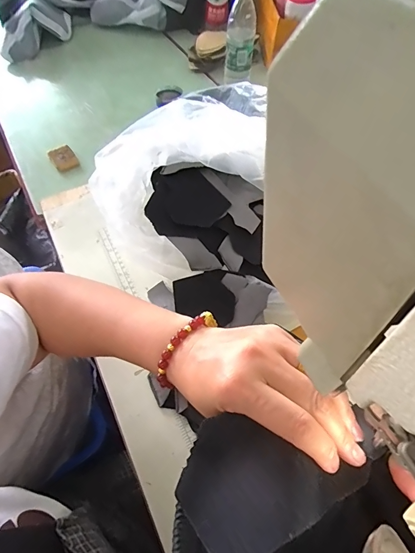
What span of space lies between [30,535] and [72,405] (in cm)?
29.9

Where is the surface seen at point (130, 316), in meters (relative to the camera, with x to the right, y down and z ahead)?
(-0.068, 0.035, 0.312)

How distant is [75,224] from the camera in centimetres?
60.6

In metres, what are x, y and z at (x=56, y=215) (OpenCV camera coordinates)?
(-0.255, -0.103, 0.602)

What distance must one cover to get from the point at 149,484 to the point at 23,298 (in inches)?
9.19

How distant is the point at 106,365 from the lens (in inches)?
17.71

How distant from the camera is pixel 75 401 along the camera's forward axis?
546 millimetres

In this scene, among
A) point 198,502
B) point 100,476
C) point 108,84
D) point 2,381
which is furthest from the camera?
point 108,84

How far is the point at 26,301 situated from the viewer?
0.343 m

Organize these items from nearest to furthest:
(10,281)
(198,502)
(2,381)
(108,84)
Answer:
(198,502) < (2,381) < (10,281) < (108,84)

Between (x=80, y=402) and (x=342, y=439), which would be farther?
(x=80, y=402)

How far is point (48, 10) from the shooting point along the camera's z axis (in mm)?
1005

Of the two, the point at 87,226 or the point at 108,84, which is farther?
the point at 108,84

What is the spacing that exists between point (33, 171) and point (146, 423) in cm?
58.1

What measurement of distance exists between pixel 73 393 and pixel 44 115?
754 millimetres

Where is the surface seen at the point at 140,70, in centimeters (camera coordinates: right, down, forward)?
(-18.0, -55.3, 95.6)

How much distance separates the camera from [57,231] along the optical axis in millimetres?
587

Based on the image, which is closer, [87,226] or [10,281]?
[10,281]

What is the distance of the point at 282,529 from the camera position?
0.602ft

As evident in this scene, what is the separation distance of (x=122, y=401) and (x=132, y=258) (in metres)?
0.192

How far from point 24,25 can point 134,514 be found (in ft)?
3.867

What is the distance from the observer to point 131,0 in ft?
3.361

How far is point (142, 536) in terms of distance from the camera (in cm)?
48.1
